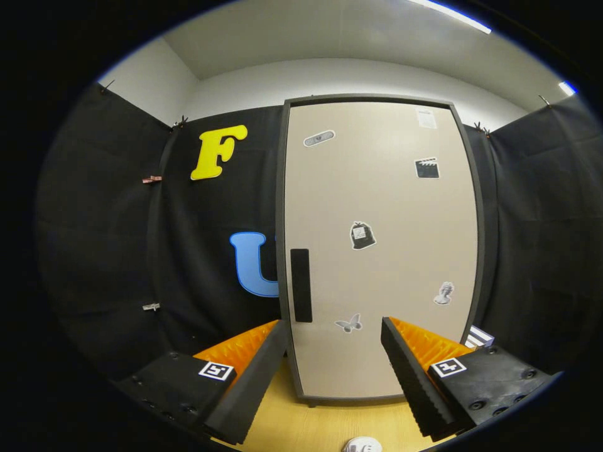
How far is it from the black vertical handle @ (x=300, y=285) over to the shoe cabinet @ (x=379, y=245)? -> 15.4 cm
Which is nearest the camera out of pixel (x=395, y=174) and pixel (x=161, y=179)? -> pixel (x=395, y=174)
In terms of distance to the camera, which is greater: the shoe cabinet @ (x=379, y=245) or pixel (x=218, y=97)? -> pixel (x=218, y=97)
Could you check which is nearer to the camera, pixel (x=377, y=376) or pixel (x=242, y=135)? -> pixel (x=377, y=376)
